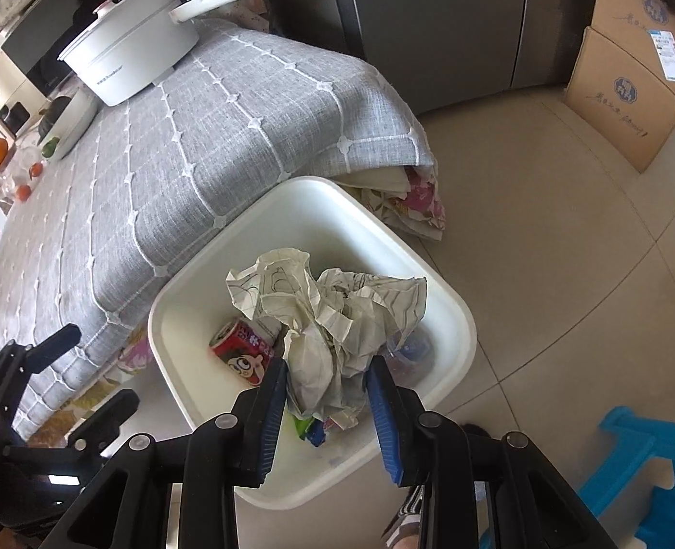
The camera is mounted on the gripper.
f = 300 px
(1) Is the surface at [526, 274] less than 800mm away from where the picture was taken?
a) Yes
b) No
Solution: a)
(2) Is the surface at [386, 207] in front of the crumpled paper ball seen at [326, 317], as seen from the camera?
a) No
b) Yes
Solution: a)
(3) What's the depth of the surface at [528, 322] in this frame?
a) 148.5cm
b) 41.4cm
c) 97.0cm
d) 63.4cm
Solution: b)
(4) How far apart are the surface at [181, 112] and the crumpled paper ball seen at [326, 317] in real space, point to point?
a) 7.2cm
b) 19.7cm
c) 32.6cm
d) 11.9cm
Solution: c)
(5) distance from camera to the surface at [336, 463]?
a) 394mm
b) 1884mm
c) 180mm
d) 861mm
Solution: c)
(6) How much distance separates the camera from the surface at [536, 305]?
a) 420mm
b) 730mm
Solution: a)
